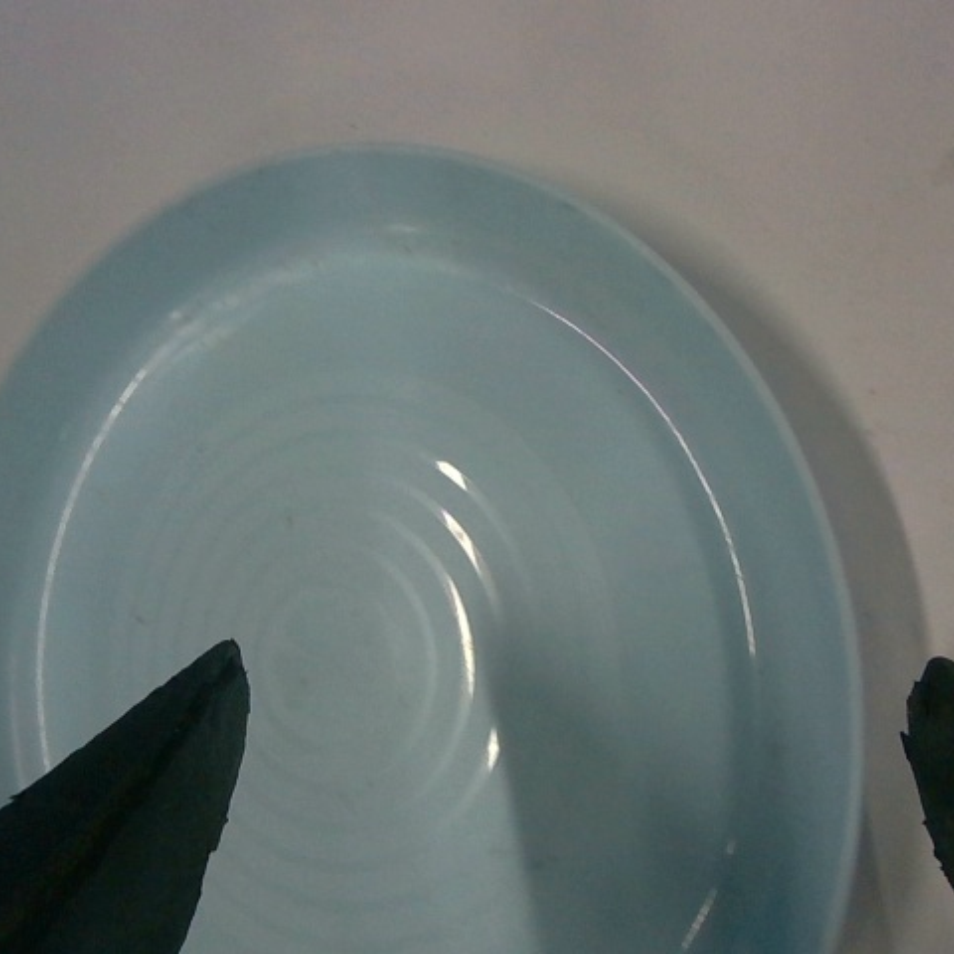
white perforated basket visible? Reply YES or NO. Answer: NO
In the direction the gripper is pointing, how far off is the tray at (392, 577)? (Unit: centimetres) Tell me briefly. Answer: 4.1 cm more.
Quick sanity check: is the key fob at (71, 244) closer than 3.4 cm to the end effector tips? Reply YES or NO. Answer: I can't see the key fob here.
